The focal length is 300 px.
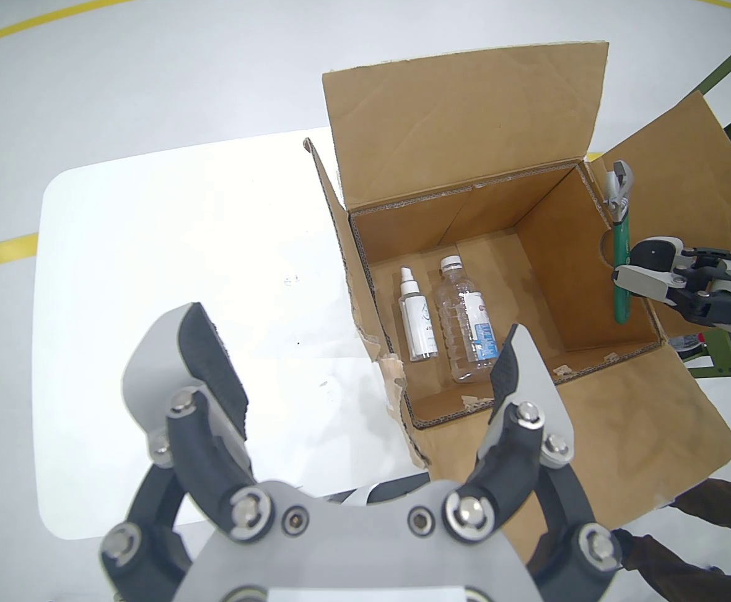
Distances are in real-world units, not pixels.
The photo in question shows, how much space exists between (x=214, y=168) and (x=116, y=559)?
1.863 feet

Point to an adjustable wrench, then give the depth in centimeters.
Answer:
(619, 231), 31.7 centimeters

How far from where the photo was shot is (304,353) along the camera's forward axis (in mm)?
438

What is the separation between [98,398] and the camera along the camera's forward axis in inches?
15.79

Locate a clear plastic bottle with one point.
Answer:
[468,323]

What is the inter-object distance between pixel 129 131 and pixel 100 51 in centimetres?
59.0

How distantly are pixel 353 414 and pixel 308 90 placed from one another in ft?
4.79

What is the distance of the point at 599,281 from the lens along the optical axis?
1.217ft

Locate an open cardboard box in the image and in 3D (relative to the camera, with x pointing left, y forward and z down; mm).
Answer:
(466,101), at (-97, 286, -194)

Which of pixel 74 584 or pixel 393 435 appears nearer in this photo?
pixel 393 435

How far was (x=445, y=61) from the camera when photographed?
26.2cm

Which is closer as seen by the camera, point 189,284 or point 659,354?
point 659,354

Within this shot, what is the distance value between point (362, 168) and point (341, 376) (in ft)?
0.92

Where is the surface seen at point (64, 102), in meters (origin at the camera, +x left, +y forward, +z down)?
(1.382, 1.234, -0.919)

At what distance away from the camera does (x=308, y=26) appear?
1430 millimetres

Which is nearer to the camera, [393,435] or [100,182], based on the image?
[393,435]

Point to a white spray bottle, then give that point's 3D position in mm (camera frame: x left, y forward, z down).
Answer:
(416, 323), at (-72, 415, 31)

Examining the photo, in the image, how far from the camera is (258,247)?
0.47m

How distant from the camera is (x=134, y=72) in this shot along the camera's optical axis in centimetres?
129.6

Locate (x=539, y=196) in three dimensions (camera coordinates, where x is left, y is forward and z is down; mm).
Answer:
(-244, 416, -147)

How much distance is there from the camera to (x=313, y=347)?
0.44m
